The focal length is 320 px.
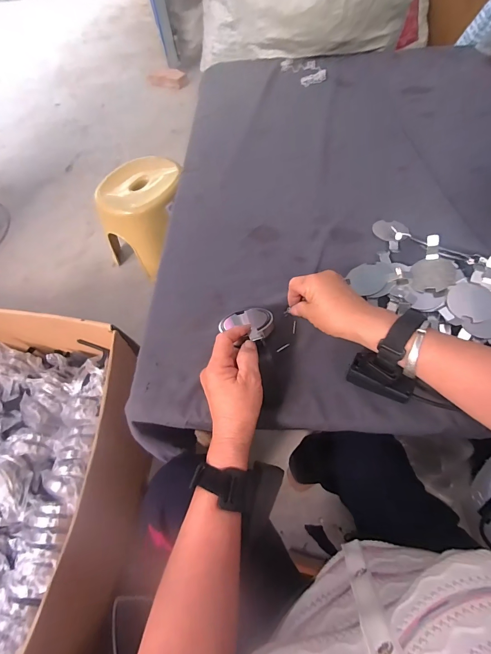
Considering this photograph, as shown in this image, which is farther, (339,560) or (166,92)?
(166,92)

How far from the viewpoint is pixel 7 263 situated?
49.37 inches

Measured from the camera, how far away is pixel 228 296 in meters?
0.487

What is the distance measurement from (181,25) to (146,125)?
673mm

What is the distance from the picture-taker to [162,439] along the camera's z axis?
0.453 metres

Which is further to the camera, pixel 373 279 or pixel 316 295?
pixel 373 279

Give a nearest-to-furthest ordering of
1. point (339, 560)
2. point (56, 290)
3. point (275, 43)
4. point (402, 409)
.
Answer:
point (339, 560) → point (402, 409) → point (275, 43) → point (56, 290)

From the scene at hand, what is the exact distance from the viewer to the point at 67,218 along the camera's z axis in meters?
1.369

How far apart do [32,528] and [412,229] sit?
2.566 feet

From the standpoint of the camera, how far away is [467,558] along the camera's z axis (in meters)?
0.242

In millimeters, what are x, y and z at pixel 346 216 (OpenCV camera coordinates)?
(170, -188, 547)

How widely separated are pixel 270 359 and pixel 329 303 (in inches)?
3.70

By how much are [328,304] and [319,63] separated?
778 mm

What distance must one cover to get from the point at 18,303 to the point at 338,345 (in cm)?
109.7

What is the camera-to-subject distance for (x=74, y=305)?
3.740 ft

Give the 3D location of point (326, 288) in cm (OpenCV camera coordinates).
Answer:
(9.5, -4.6, 37.8)

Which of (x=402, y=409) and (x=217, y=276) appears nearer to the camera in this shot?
(x=402, y=409)

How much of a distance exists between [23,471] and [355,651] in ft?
1.959

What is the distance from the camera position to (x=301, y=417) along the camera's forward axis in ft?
1.264

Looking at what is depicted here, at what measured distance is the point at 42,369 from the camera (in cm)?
72.2

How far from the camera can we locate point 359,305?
366mm

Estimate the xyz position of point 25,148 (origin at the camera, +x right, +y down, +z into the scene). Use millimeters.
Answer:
(-1151, -935, 1692)

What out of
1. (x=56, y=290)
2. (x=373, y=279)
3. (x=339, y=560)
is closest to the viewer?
(x=339, y=560)
